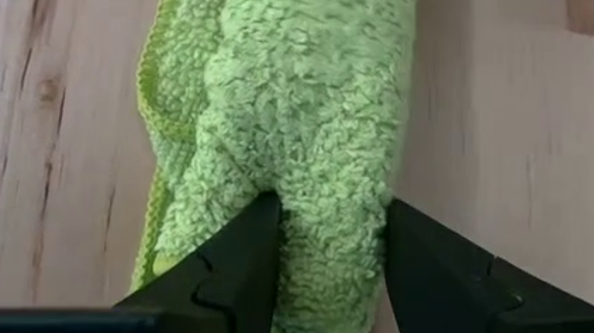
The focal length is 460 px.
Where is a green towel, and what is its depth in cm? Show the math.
Pixel: (273, 75)
Opposite edges: (140, 104), (400, 134)
Size in pixels = √((400 − 140)² + (134 − 104)²) = 262 px
Real size ≈ 5.3 cm
Depth = focal length × real size ÷ size in pixels = 460 × 5.3 ÷ 262 = 9.3 cm
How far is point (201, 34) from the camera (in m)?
0.095
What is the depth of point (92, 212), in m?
0.089
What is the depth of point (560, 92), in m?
0.118
